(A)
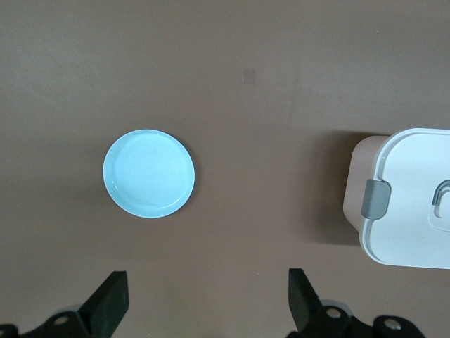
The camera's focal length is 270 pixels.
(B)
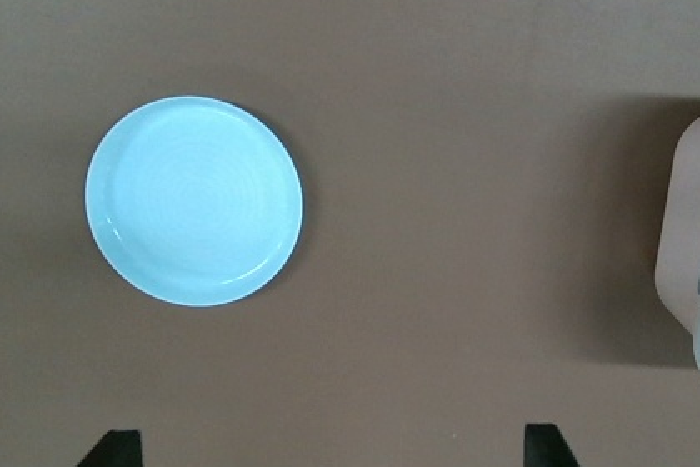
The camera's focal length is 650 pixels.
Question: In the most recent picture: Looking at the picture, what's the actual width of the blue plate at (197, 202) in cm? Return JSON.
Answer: {"result_cm": 18.7}

